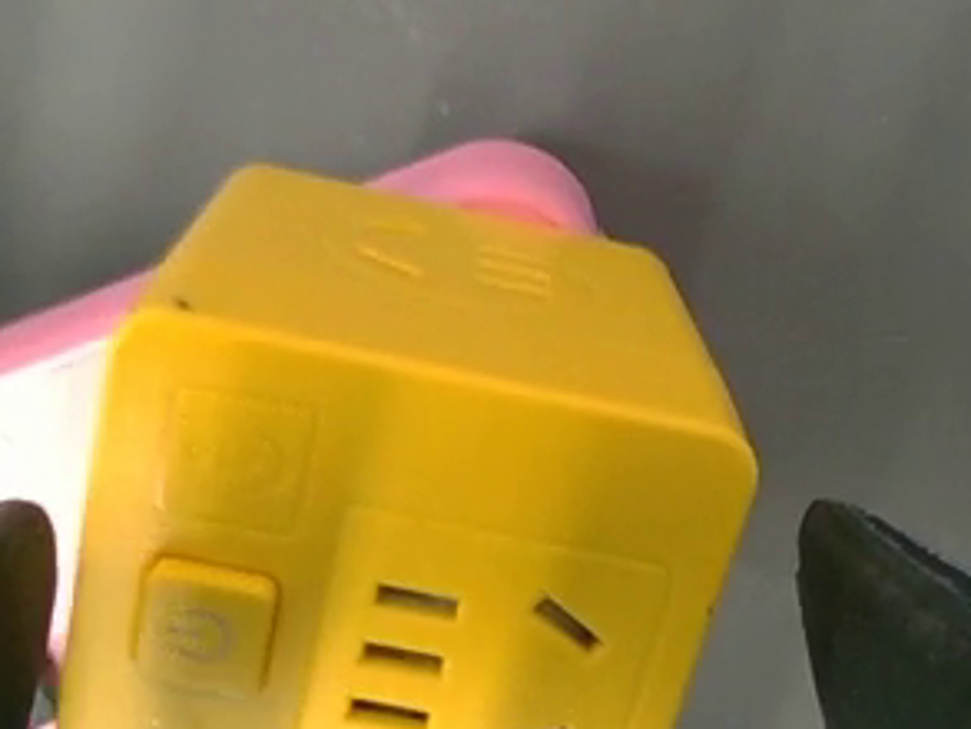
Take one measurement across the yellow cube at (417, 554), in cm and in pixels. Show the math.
Actual size: about 5.4 cm
Edges: (91, 490), (708, 613)
Size in the image = sqrt((708 - 91)^2 + (613 - 490)^2) = 629 px
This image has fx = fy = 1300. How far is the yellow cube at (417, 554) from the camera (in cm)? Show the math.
Distance = focal length * actual size / size in the image = 1300 * 5.4 / 629 = 11.2 cm
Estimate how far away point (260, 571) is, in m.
0.112
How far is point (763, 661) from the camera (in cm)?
20.0
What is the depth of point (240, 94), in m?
0.220
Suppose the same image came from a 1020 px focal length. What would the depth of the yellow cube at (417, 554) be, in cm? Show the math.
Distance = focal length * actual size / size in the image = 1020 * 5.4 / 629 = 8.8 cm
